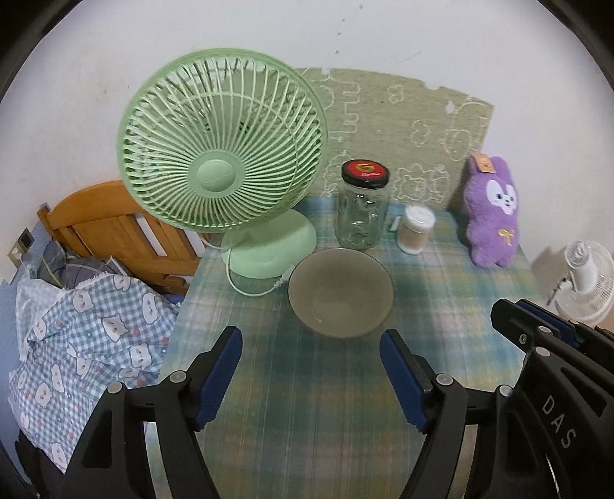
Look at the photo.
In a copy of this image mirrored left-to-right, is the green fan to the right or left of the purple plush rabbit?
right

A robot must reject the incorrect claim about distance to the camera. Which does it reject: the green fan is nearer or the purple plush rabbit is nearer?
the purple plush rabbit is nearer

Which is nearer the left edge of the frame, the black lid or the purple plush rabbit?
the black lid

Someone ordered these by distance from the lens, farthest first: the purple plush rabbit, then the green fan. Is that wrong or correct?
correct

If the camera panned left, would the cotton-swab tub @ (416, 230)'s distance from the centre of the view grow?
yes

